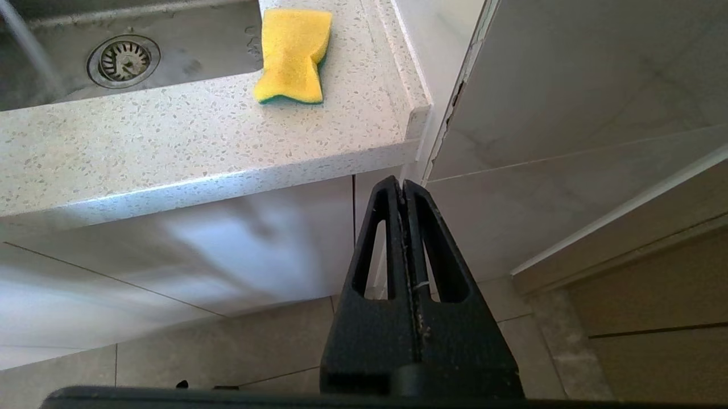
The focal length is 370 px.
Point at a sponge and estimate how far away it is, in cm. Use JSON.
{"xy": [293, 54], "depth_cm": 32.8}
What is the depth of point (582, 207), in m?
0.619
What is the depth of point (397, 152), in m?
0.329
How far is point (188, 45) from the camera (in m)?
0.623
